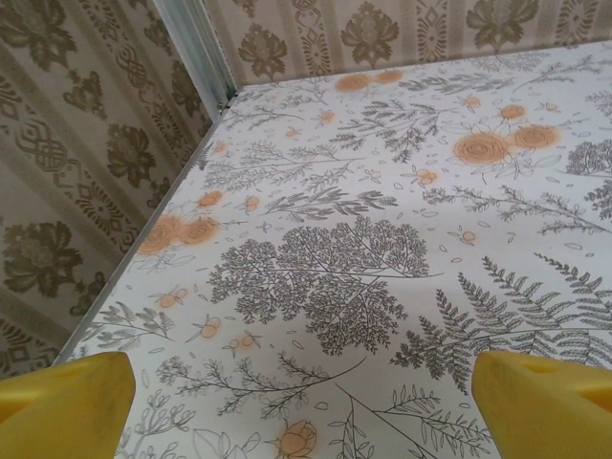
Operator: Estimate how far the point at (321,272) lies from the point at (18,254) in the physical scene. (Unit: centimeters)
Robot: 25.0 cm
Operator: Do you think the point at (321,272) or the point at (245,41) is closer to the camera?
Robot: the point at (321,272)
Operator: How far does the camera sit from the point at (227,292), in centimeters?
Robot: 26.6 cm
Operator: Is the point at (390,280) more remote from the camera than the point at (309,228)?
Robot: no
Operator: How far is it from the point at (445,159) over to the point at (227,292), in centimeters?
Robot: 20.0 cm
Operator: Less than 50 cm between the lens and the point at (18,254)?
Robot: yes
